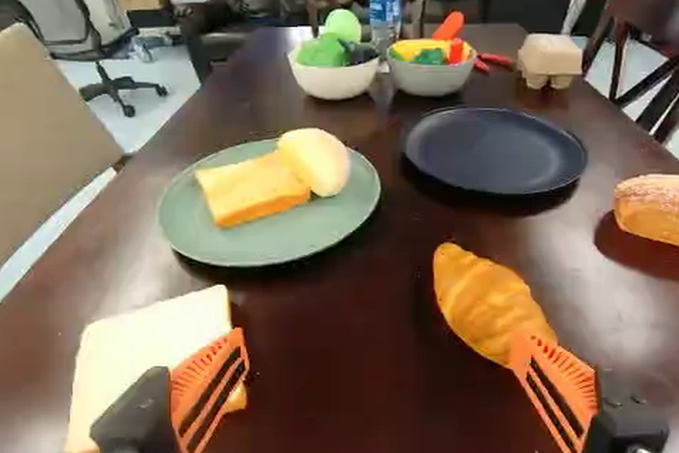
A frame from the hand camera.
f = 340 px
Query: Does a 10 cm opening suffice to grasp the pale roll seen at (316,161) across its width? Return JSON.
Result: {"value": true}
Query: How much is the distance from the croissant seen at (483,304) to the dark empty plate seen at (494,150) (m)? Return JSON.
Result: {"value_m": 0.325}
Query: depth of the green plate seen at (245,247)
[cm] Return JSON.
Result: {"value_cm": 35.5}
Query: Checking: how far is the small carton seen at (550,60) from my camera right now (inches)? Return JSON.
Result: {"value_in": 24.9}
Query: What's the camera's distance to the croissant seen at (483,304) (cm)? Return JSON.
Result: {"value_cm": 26.0}
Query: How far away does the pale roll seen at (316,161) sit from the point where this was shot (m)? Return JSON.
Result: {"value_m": 0.389}
